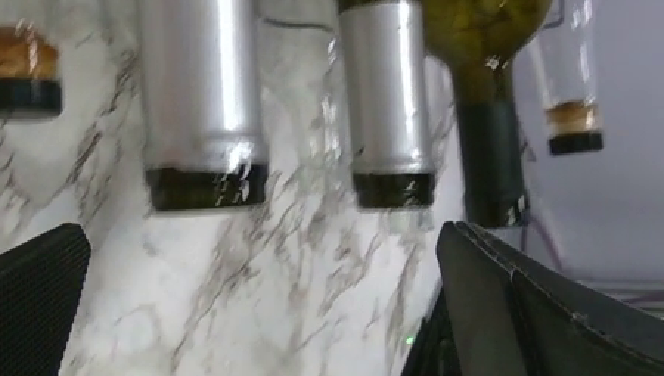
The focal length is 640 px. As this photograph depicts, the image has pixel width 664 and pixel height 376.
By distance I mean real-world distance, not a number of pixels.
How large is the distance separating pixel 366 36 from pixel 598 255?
0.718m

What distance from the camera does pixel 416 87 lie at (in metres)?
0.214

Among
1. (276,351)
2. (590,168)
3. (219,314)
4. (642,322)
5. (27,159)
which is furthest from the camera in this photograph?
(590,168)

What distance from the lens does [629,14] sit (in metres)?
0.601

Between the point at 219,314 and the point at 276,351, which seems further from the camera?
the point at 276,351

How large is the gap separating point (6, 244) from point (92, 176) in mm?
50

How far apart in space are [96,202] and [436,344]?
33.5 cm

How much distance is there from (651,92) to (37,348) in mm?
661

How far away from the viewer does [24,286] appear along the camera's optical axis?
0.365 ft

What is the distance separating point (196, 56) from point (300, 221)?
284 mm

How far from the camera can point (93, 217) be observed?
0.288m

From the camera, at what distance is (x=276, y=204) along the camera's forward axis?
39.6 cm

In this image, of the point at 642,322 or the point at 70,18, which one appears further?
the point at 70,18

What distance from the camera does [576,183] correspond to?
2.536 ft

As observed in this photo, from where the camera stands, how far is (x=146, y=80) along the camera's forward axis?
0.138 m

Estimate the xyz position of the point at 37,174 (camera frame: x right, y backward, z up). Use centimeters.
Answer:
(-12.6, -26.6, 0.6)

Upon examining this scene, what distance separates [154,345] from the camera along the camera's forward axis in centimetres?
31.4

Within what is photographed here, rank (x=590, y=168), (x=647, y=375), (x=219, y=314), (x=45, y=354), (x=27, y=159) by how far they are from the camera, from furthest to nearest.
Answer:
(x=590, y=168) → (x=219, y=314) → (x=27, y=159) → (x=45, y=354) → (x=647, y=375)

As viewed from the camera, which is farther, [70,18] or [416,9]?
[70,18]

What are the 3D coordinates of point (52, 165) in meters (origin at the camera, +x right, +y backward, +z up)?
(-0.122, -0.272, 0.010)

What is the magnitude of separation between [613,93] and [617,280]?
0.284 m

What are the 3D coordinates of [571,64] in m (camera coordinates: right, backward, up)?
(0.131, -0.354, 0.068)

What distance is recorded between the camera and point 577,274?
0.872m
